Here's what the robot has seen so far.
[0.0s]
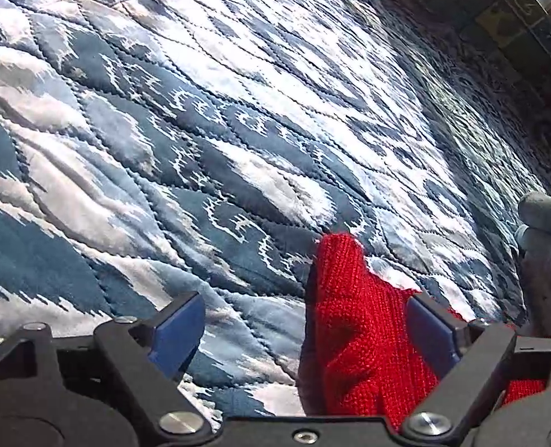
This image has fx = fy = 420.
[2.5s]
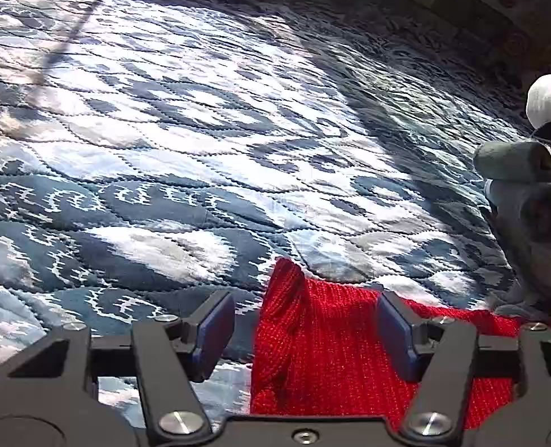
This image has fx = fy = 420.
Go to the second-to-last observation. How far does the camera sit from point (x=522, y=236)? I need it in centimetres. The estimated depth of point (x=522, y=236) from the camera is 47.3 cm.
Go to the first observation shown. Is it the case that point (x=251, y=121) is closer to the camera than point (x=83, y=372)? no
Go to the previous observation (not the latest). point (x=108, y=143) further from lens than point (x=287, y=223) no
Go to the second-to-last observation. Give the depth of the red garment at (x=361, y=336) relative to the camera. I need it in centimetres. The red garment at (x=361, y=336) is at a depth of 16.6 cm.
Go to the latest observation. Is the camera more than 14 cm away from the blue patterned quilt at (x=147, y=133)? yes
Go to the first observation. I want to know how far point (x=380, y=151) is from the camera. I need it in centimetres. The distance between the lens and point (x=380, y=151) is 34.7 cm.
